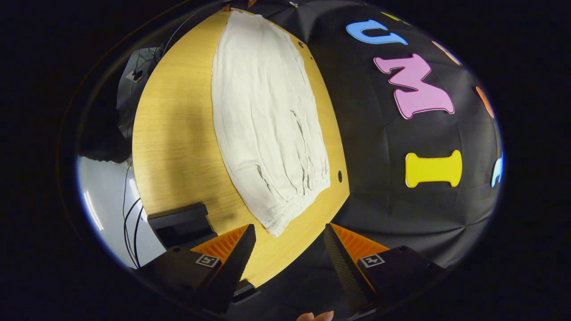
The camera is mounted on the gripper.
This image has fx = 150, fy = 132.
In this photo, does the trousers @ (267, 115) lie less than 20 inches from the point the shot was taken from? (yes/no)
yes

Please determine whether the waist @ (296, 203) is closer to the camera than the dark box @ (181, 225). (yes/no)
no

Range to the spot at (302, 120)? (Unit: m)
0.372 metres

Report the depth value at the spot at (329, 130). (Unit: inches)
23.0 inches

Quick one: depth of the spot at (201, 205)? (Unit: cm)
14.4 centimetres

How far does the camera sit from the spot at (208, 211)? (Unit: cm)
15.9 centimetres

